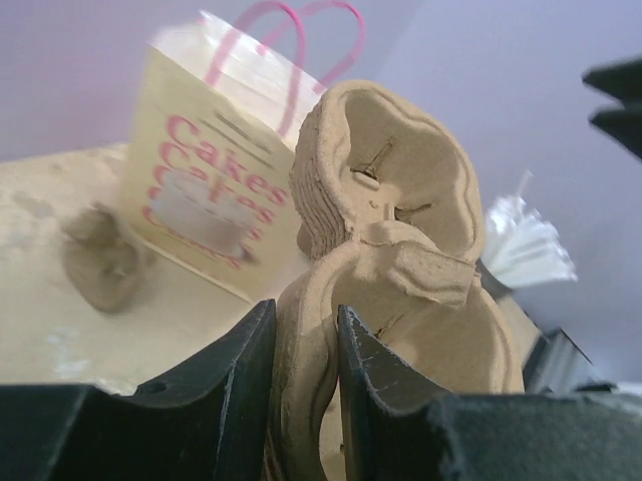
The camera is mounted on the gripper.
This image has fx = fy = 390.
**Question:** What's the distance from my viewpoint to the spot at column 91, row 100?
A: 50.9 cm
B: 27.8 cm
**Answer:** A: 50.9 cm

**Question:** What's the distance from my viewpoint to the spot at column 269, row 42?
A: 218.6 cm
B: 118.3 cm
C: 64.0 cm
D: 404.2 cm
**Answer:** C: 64.0 cm

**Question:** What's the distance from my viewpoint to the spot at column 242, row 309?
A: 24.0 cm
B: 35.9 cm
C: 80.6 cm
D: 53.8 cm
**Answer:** D: 53.8 cm

